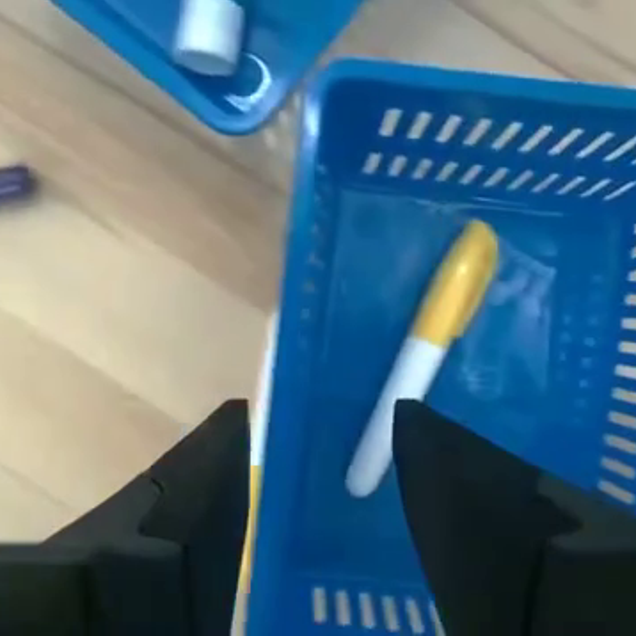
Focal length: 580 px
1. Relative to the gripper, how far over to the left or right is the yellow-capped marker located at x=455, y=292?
right by 43 millimetres
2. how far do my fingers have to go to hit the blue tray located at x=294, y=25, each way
left by 3 millimetres, up by 79 millimetres, forward by 101 millimetres
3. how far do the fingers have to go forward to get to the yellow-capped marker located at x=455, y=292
approximately 62 millimetres
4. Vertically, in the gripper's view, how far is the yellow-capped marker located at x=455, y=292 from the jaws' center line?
up by 5 millimetres
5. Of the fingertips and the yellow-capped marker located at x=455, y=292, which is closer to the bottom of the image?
the fingertips
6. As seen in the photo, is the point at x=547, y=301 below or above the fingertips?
above
